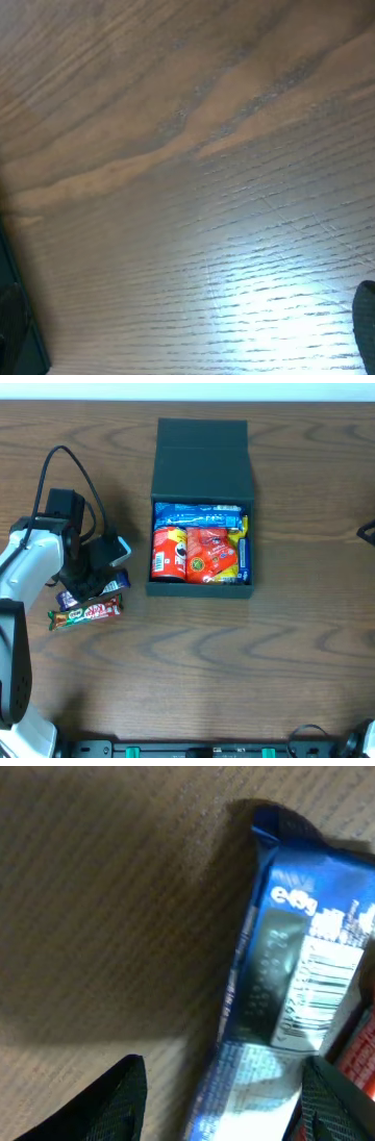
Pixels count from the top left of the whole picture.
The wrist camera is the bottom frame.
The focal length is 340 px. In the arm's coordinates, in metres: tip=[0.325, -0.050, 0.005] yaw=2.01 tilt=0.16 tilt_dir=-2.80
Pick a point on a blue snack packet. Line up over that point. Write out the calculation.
Blue snack packet: at (302, 964)
Spot straight below the gripper: (218, 1073)
Offset right in the image: about 0.020 m
Offset up in the image: about 0.034 m
Image right, in the arm's axes = (cos(yaw), sin(yaw)) = (cos(2.01), sin(2.01)) = (-0.425, 0.905)
Image up, in the arm's axes = (-sin(yaw), cos(yaw)) = (-0.905, -0.425)
Move = offset right * image right + offset up * image up = 0.020 * (-0.425, 0.905) + 0.034 * (-0.905, -0.425) = (-0.039, 0.004) m
New position = tip + move = (0.325, -0.050) + (-0.039, 0.004) = (0.286, -0.046) m
Length of the move = sqrt((-0.039)^2 + 0.004^2) = 0.039 m
Lined up before the move (within 0.02 m)? 0.039 >= 0.02, so no
